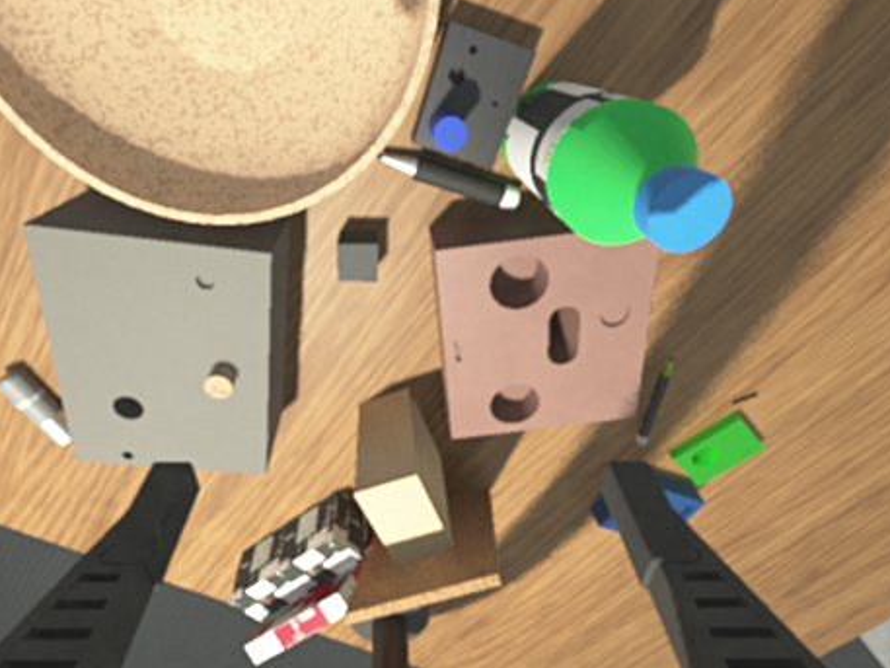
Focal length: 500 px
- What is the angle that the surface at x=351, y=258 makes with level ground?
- Approximately 0°.
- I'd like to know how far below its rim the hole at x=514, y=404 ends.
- Approximately 2.3 centimeters.
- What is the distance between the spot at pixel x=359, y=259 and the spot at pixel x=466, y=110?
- Approximately 11.6 centimeters.
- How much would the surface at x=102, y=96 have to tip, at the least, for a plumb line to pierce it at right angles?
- Approximately 39°.
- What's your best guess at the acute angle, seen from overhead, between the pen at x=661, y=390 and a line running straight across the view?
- Approximately 85°.
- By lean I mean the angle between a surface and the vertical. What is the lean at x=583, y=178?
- Approximately 29°.
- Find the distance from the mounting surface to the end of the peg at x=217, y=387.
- Approximately 1.1 centimeters.
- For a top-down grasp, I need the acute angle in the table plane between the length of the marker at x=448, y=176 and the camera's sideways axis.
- Approximately 21°.
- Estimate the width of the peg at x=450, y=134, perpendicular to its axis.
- Approximately 1.8 centimeters.
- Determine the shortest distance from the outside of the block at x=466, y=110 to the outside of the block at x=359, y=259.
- Approximately 6.8 centimeters.
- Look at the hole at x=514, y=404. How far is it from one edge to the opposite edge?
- Approximately 3.8 centimeters.
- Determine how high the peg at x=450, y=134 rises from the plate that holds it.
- Approximately 3.5 centimeters.
